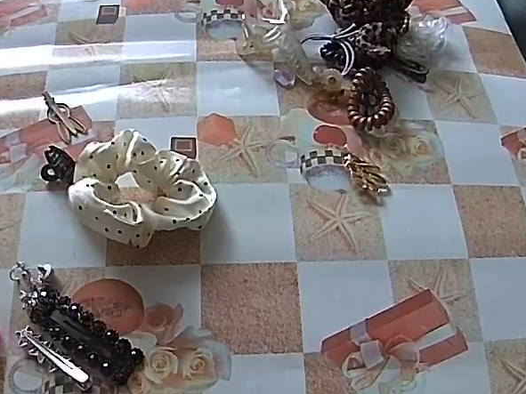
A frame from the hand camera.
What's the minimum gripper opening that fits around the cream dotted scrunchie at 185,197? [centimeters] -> About 9.5 cm.
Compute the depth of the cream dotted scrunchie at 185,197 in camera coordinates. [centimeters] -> About 38.0 cm.
